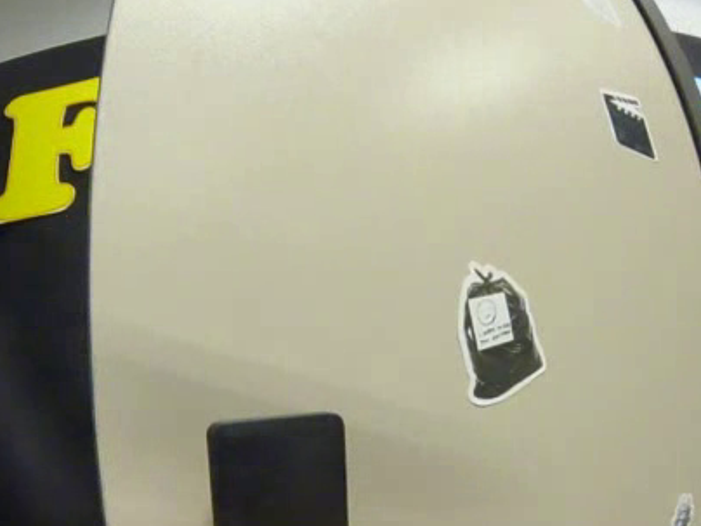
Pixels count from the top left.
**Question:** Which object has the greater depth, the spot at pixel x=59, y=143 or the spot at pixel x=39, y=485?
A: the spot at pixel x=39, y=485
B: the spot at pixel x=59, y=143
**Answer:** B

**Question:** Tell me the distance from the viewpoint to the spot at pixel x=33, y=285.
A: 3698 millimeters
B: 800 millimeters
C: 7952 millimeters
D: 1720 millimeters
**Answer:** B

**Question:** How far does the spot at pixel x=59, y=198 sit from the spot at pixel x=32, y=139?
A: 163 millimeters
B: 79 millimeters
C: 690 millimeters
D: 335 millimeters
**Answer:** A

